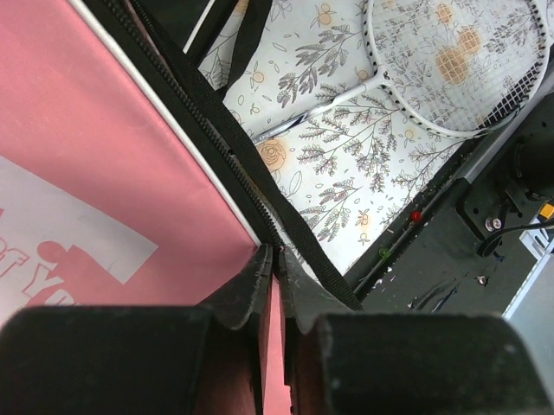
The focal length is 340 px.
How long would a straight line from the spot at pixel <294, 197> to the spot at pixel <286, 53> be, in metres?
About 0.123m apart.
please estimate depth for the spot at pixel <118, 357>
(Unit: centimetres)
Close to 3.2cm.
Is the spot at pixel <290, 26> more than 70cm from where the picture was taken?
no
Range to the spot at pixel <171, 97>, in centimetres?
12.2cm, roughly.
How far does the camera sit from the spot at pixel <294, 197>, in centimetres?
Somewhere near 27.2cm.
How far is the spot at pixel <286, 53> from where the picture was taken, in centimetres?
The spot at pixel <286, 53> sits about 28.4cm away.
